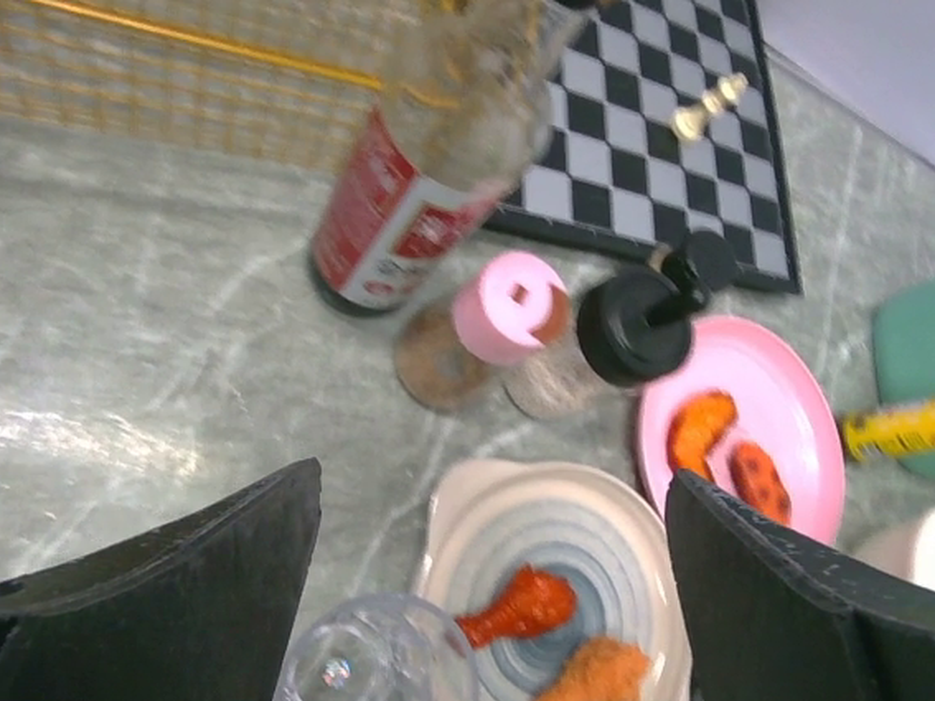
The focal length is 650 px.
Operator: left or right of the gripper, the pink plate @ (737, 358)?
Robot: I'd say right.
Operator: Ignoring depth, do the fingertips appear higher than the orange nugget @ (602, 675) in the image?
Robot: Yes.
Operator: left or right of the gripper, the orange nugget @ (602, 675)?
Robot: I'd say right.
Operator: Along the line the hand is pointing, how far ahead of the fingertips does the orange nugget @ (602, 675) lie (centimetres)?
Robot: 2.7 centimetres ahead.
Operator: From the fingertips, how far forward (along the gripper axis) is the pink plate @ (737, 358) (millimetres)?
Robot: 266 millimetres more.
